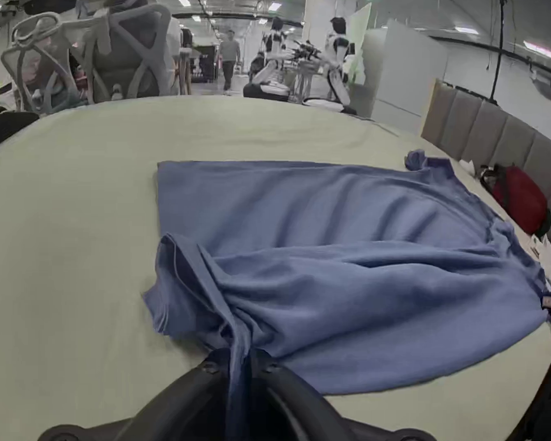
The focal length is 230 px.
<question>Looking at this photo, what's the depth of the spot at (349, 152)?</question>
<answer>17.9 in</answer>
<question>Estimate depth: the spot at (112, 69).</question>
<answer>30.2 in</answer>
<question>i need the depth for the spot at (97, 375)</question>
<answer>3.2 in</answer>
